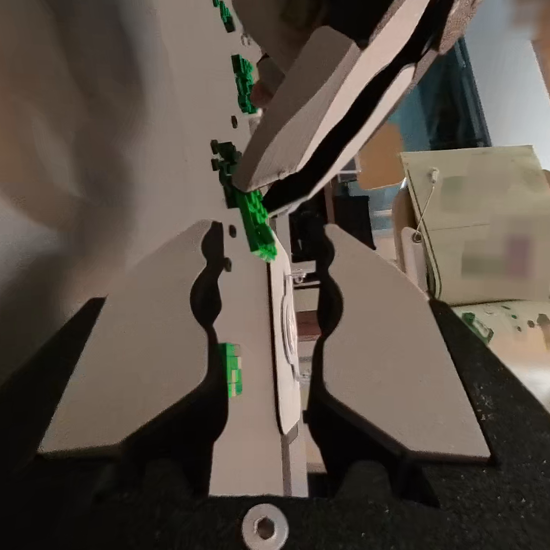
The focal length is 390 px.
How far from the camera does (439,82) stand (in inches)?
180.32

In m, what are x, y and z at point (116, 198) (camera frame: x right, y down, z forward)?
(-0.059, -0.029, 0.145)

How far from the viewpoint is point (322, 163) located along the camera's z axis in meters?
0.164

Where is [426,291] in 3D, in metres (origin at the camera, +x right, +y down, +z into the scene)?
(0.170, 0.016, 0.446)

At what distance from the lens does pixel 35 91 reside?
0.356 feet

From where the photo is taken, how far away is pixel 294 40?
0.126m

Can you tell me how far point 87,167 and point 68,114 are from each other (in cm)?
1.7

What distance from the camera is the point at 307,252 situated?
2.522 m

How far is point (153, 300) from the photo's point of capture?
9.2 centimetres

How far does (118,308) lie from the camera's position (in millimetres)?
90

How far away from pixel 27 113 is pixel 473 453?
0.129 metres

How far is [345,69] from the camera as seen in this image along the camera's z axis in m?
0.113

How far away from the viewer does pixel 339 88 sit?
0.382 ft

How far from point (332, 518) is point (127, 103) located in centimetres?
16.3

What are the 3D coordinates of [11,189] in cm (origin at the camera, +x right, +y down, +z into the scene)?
(-6.7, -2.2, 9.8)

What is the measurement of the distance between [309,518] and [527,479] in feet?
0.113
